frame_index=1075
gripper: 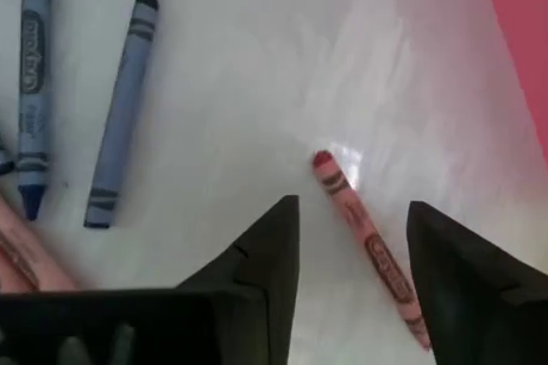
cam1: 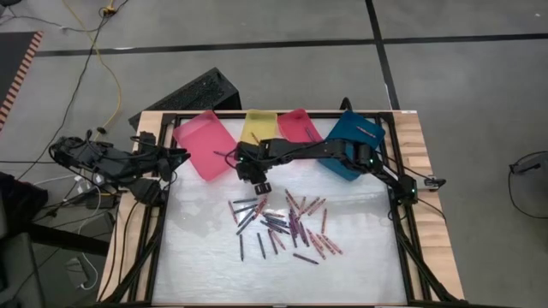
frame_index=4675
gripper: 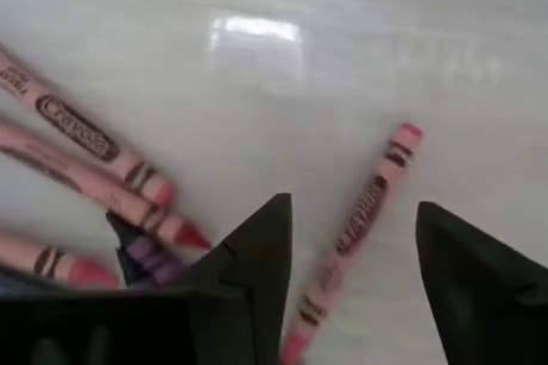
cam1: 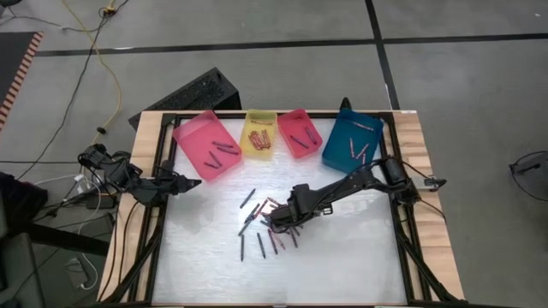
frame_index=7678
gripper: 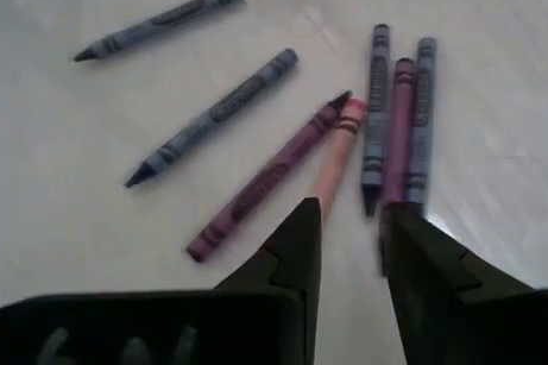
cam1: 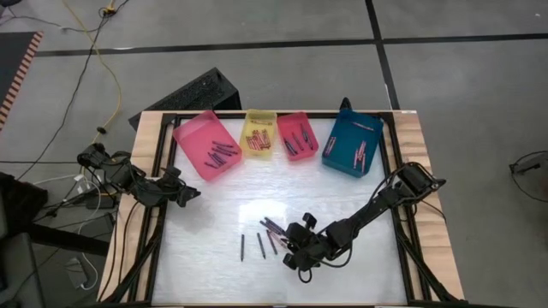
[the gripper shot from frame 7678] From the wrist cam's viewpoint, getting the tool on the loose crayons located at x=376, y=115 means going up.
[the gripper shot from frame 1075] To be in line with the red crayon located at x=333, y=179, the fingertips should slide 0.005 m left.
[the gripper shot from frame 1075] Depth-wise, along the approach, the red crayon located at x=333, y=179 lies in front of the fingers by 0.035 m.
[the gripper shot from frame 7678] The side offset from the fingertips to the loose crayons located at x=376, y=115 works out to 0.014 m right.
